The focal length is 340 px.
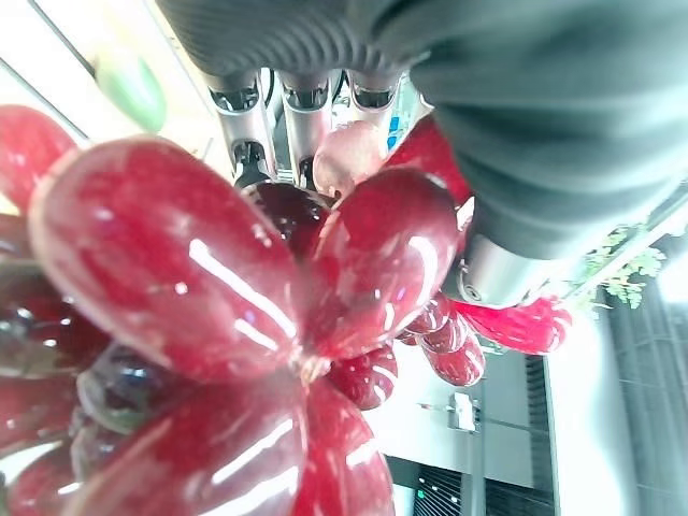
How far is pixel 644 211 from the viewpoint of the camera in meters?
0.063

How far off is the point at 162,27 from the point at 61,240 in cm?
49.5

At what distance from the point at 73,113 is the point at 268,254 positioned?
45.6cm

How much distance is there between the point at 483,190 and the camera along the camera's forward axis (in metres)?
0.067

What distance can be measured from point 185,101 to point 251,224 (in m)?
0.561

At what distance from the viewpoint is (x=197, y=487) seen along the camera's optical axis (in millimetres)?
58

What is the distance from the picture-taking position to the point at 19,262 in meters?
0.066

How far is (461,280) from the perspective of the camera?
9.3cm

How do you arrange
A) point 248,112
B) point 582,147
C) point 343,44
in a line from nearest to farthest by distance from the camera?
point 582,147 → point 343,44 → point 248,112

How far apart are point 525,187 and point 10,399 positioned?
10.6 cm

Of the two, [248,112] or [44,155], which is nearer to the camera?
[44,155]

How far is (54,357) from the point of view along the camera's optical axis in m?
0.064

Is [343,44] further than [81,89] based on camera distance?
No

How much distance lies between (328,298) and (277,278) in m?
0.013

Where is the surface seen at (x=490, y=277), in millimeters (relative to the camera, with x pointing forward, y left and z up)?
(86, -35, 0)

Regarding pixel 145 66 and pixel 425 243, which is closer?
pixel 425 243

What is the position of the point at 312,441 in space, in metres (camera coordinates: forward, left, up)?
(0.078, 0.009, -0.038)

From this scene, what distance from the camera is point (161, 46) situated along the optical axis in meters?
0.425

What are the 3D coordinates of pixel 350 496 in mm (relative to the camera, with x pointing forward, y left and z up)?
(81, 0, -52)

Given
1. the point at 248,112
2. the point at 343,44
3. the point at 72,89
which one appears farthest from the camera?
the point at 72,89

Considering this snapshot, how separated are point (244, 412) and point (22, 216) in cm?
6.6

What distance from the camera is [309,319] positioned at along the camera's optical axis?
7.3 centimetres

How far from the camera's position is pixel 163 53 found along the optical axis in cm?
43.2
